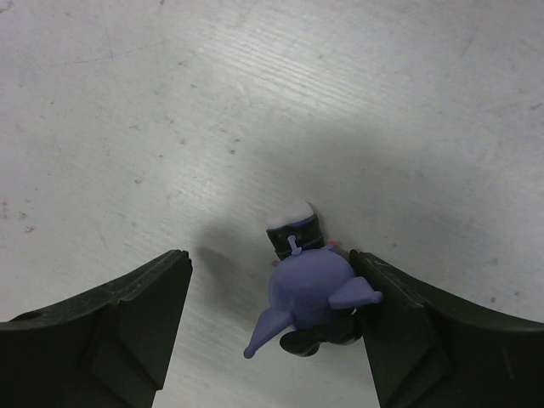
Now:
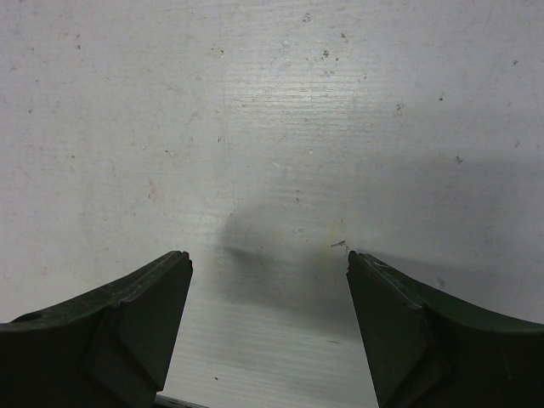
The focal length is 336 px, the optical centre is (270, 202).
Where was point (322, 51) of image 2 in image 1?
[491, 295]
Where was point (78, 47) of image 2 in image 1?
[231, 150]
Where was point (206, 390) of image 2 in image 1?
out of view
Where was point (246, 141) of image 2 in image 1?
hidden
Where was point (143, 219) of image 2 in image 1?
[229, 345]
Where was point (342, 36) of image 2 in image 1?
[517, 293]
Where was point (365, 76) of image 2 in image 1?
hidden
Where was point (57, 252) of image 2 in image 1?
hidden
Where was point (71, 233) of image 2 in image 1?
hidden
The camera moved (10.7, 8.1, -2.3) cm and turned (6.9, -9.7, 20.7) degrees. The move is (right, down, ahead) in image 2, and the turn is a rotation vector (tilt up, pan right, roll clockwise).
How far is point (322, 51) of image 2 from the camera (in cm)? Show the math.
Same point in image 1: (491, 295)
Lens distortion: small
With the camera's turn undone = (491, 295) rotated by (-6.9, 9.7, -20.7) degrees = (623, 244)
Parallax in x = 623 - 322 = 301 px
Pixels from centre = 623 - 270 = 353 px
Depth = (focal length · move right - pixels from centre · move ahead) / parallax = (336 · 10.7 - 353 · (-2.3)) / 301 = (3595.2 - (-811.9)) / 301 = 4407.1 / 301 = 14.6 cm
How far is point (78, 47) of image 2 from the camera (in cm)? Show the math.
Same point in image 1: (231, 150)
Lens distortion: small
With the camera's turn undone = (231, 150) rotated by (-6.9, 9.7, -20.7) degrees = (279, 197)
Parallax in x = 279 - 78 = 201 px
Pixels from centre = 279 - 270 = 9 px
Depth = (focal length · move right - pixels from centre · move ahead) / parallax = (336 · 10.7 - 9 · (-2.3)) / 201 = (3595.2 - (-20.7)) / 201 = 3615.9 / 201 = 18.0 cm
